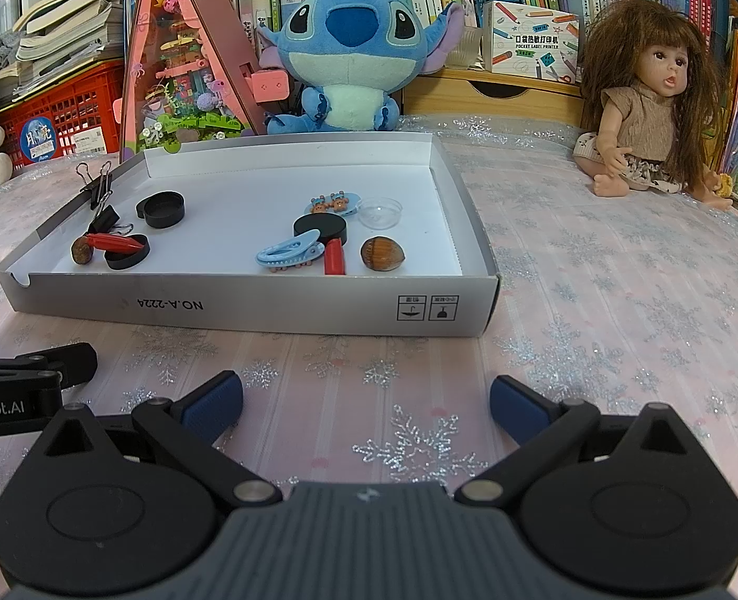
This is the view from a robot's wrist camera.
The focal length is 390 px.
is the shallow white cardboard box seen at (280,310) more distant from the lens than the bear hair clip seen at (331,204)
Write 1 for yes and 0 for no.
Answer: 0
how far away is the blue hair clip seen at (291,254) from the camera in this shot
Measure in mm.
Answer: Roughly 214 mm.
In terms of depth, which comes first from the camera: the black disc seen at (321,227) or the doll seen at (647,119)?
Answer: Closer: the black disc
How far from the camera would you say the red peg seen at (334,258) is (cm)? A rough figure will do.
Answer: 21 cm or so.
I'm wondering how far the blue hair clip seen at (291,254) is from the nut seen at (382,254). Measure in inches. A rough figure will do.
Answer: Approximately 2 in.
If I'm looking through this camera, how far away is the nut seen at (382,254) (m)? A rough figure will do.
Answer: 0.21 m from the camera.
